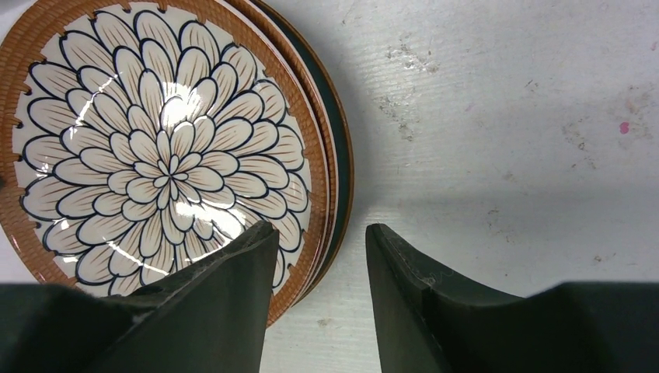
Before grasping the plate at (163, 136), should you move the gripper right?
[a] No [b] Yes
[a]
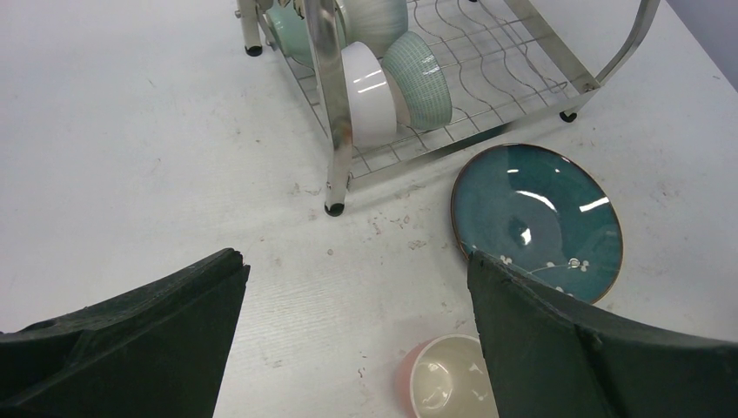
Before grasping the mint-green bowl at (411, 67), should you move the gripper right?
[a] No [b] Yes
[b]
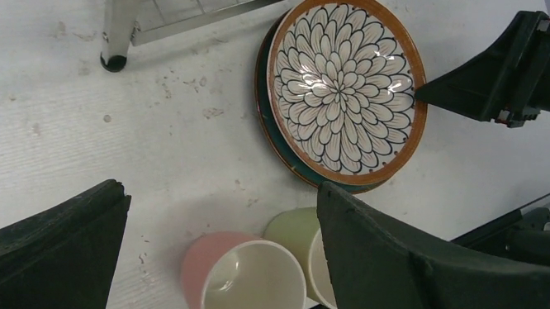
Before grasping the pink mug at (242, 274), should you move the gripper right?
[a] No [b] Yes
[b]
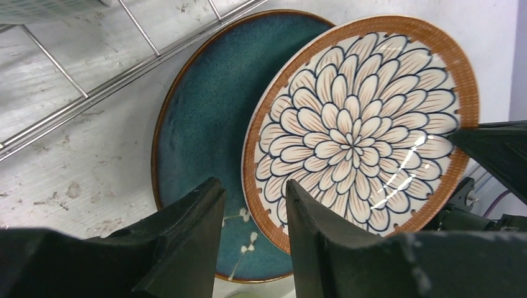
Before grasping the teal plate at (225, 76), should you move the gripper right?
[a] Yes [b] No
[b]
